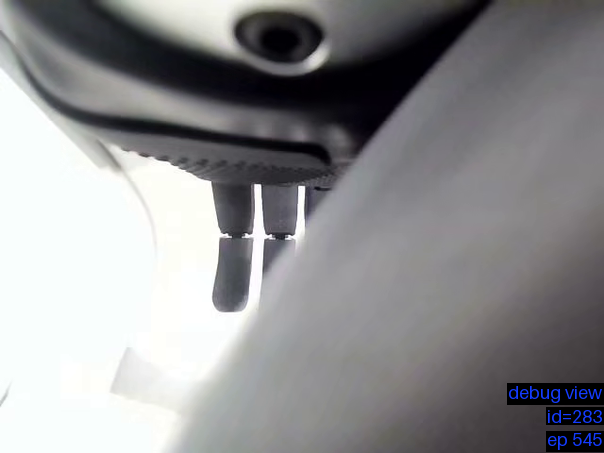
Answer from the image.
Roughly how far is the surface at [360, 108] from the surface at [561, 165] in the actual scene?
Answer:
3.3 centimetres
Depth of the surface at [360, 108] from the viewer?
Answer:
5.3 centimetres
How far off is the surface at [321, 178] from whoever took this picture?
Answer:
7.4 centimetres
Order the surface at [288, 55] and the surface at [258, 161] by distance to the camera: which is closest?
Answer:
The surface at [288, 55]
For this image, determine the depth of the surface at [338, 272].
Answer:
4.0 centimetres
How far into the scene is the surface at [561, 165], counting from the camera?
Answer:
4.2 centimetres
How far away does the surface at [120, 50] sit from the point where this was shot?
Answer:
4.6 centimetres
